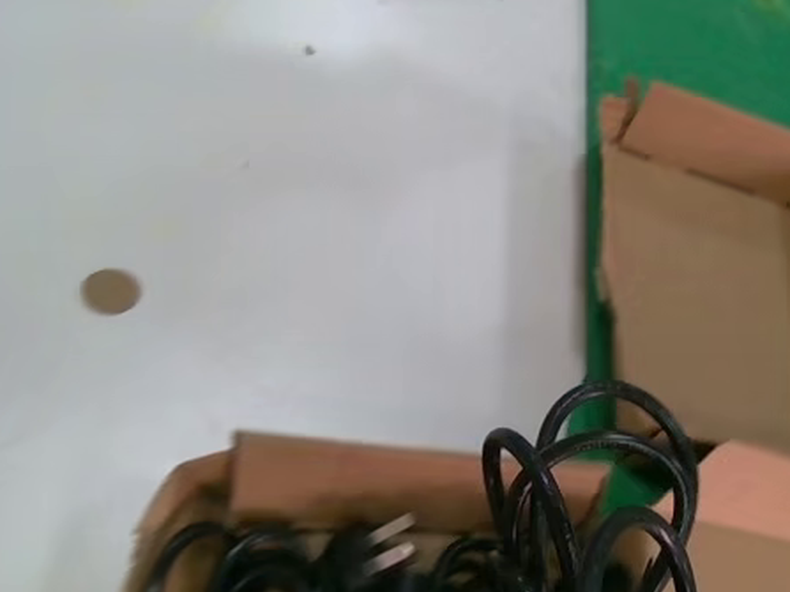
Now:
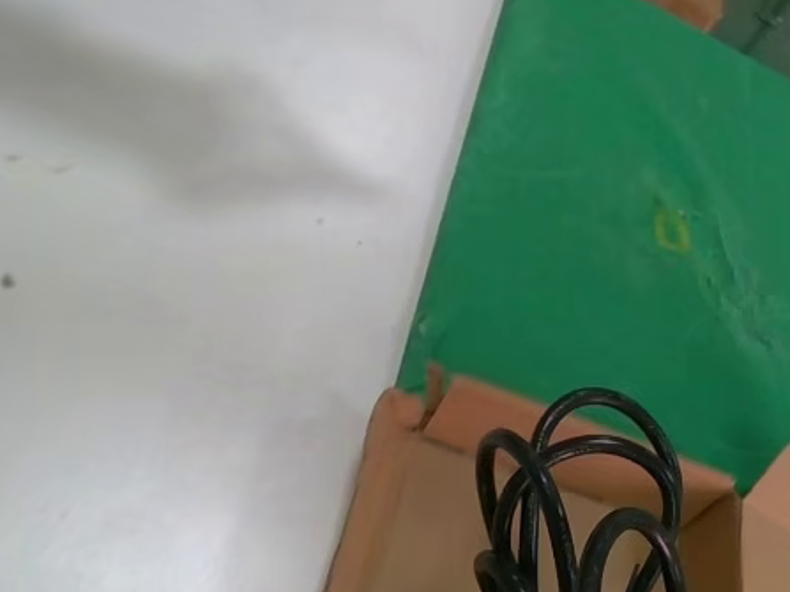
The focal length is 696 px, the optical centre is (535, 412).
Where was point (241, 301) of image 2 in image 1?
[465, 60]
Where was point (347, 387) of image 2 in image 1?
[556, 118]
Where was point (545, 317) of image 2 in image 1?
[683, 63]
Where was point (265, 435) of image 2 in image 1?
[511, 152]
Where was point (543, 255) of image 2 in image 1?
[671, 16]
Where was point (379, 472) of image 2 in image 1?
[607, 160]
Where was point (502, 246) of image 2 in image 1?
[639, 10]
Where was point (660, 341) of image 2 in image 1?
[773, 79]
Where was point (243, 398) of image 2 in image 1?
[488, 127]
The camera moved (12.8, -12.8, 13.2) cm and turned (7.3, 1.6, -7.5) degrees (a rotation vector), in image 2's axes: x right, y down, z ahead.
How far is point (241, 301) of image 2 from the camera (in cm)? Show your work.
Same point in image 1: (465, 60)
Lens distortion: small
Without the rotation = (465, 60) rotated by (-7.3, -1.6, 7.5) degrees = (488, 157)
Disparity in x = 488 - 241 = 247 px
Pixels from centre = 488 - 535 = -47 px
Depth = (focal length * move right - pixels from centre * move ahead) / disparity = (696 * 12.8 - (-47) * 13.2) / 247 = (8908.8 - (-620.4)) / 247 = 9529.2 / 247 = 38.6 cm
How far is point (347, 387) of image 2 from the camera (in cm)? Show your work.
Same point in image 1: (556, 118)
Lens distortion: small
Without the rotation = (556, 118) rotated by (-7.3, -1.6, 7.5) degrees = (567, 221)
Disparity in x = 567 - 347 = 220 px
Pixels from centre = 567 - 535 = 32 px
Depth = (focal length * move right - pixels from centre * move ahead) / disparity = (696 * 12.8 - 32 * 13.2) / 220 = (8908.8 - 422.4) / 220 = 8486.4 / 220 = 38.6 cm
